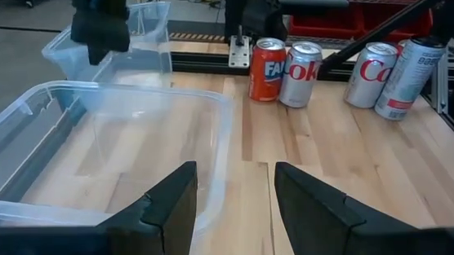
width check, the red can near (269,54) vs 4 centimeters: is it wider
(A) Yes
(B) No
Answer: A
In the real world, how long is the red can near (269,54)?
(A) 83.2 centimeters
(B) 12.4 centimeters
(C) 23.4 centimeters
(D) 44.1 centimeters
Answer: B
